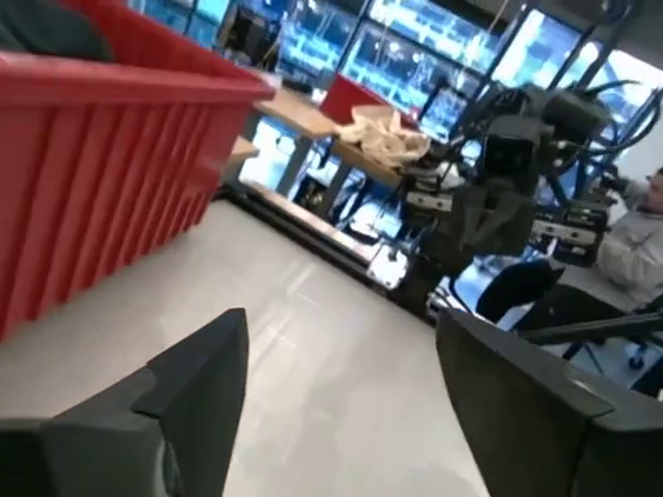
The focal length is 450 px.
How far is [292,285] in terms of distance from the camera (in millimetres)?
659

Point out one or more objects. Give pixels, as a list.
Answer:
- seated person (651, 236)

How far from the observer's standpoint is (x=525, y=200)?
43.2cm

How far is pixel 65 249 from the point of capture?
0.329 metres

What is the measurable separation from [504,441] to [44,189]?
11.43 inches

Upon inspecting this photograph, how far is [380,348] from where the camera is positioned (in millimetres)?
622

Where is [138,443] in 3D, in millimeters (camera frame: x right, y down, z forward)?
(-23, 23, 50)

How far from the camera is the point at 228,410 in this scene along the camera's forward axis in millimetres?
86

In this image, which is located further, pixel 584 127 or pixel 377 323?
pixel 377 323

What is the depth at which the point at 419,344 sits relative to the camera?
27.18 inches

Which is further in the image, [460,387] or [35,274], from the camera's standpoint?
[35,274]

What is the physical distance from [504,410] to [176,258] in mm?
534

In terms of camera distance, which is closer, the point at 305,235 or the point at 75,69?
the point at 75,69

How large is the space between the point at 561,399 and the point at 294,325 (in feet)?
1.681

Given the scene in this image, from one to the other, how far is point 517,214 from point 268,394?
28.9 cm

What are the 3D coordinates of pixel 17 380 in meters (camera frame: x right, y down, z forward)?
(-0.227, 0.095, 0.305)

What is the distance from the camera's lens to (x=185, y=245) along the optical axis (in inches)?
23.69

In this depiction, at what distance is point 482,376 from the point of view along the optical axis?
85 millimetres
